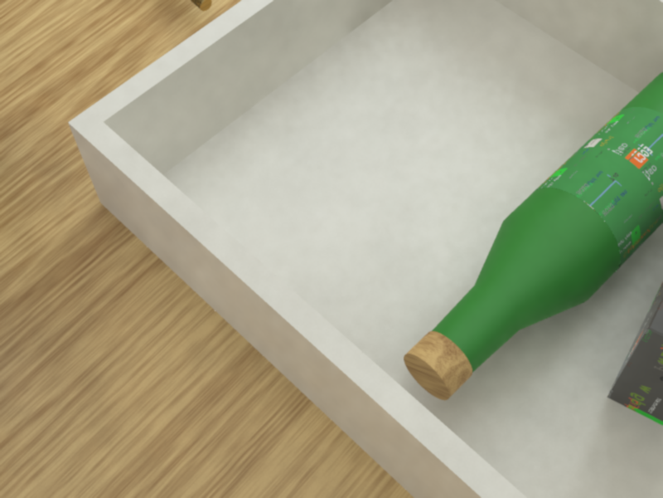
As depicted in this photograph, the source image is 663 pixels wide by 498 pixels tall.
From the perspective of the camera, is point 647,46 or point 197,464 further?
point 647,46

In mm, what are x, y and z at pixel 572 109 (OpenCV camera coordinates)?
(149, -86, 587)

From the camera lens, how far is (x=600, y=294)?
520mm

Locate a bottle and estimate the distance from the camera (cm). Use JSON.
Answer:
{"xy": [555, 245], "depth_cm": 46.9}

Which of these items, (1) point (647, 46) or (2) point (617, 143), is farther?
(1) point (647, 46)

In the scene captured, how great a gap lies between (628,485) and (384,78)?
28.6cm

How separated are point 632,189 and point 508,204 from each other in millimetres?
83

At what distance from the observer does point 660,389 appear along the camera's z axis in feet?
1.488

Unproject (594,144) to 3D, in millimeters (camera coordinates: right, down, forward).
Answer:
(141, -56, 508)

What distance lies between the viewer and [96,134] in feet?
1.617

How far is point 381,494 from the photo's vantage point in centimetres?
46.7

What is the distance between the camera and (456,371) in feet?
1.488

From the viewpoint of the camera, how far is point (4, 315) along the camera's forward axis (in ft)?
1.717

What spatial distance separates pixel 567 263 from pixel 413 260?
0.314 ft

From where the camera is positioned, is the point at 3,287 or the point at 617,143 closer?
the point at 617,143

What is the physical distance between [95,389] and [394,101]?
0.252 metres

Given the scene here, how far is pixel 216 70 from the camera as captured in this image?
542 mm

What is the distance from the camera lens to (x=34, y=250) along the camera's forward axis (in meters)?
0.545
